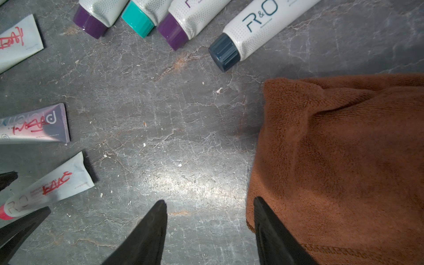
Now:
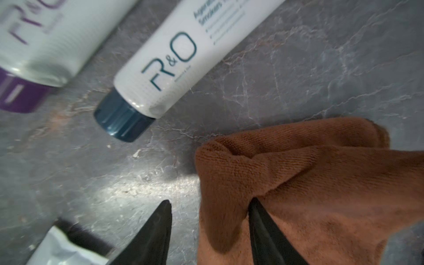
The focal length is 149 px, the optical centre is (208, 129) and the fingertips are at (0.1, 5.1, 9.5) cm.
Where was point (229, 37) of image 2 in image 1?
[300, 2]
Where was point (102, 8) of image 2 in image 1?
out of view
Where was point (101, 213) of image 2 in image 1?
[187, 130]
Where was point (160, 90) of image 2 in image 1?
[251, 32]
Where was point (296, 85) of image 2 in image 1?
[357, 46]
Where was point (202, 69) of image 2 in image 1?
[278, 24]
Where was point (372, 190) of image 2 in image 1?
out of view
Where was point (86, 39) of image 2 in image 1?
[211, 10]
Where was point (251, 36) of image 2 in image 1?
[317, 8]
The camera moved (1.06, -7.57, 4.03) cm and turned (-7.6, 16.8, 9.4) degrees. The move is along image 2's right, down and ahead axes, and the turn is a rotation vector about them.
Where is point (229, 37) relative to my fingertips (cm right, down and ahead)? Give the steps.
Match in image 1: (300, 2)
Lens distortion: small, but non-square pixels can throw off triangulation
Depth by eye ≈ 8.4 cm
Right of the camera ≈ 1.1 cm
Down from the camera ≈ -4.8 cm
Offset = (right, down, depth) - fingertips = (1.1, -4.8, 8.4) - (0.1, 5.1, 9.5) = (1.0, -9.9, -1.1) cm
Between the fingers? no
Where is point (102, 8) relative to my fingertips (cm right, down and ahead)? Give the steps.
Match in image 1: out of view, so can't triangulate
Depth by eye ≈ 7.7 cm
Right of the camera ≈ -5.6 cm
Down from the camera ≈ -5.9 cm
Offset = (right, down, depth) - fingertips = (-5.6, -5.9, 7.7) - (0.1, 5.1, 9.5) = (-5.7, -11.0, -1.8) cm
Between the fingers? no
